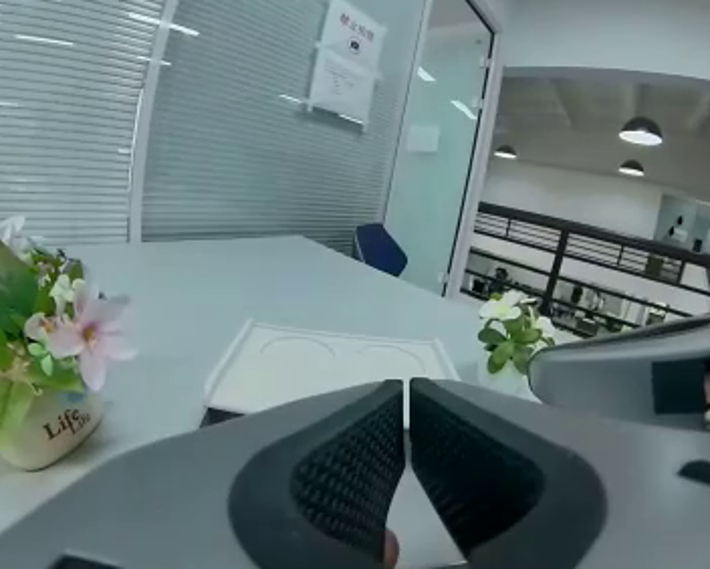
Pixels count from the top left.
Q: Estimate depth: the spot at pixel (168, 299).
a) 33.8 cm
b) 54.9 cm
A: b
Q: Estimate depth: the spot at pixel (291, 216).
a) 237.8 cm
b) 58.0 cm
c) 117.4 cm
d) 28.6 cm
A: c
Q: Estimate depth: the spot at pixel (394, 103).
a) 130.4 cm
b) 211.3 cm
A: a
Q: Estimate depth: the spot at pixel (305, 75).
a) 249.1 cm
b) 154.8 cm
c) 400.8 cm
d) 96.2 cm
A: d
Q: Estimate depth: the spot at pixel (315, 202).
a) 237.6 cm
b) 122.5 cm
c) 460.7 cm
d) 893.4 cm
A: b
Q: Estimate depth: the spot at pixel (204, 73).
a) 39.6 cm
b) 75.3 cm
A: b
